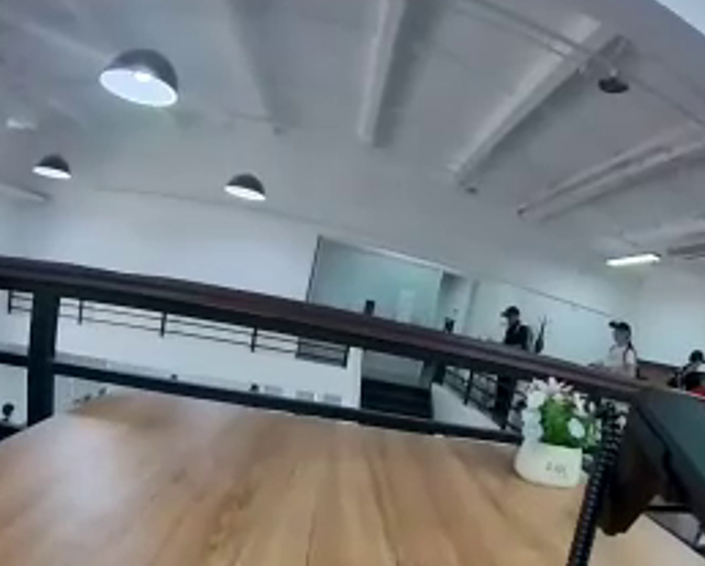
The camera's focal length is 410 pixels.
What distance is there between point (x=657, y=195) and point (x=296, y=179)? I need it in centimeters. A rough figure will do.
approx. 416 cm
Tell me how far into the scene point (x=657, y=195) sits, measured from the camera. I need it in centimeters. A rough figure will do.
approx. 379 cm
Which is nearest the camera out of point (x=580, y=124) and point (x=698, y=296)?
point (x=580, y=124)
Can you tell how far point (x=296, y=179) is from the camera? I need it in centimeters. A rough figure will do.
approx. 534 cm
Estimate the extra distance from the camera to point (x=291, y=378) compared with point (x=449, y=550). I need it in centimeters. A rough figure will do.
approx. 433 cm
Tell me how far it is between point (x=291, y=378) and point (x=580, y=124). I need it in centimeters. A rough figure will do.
approx. 394 cm
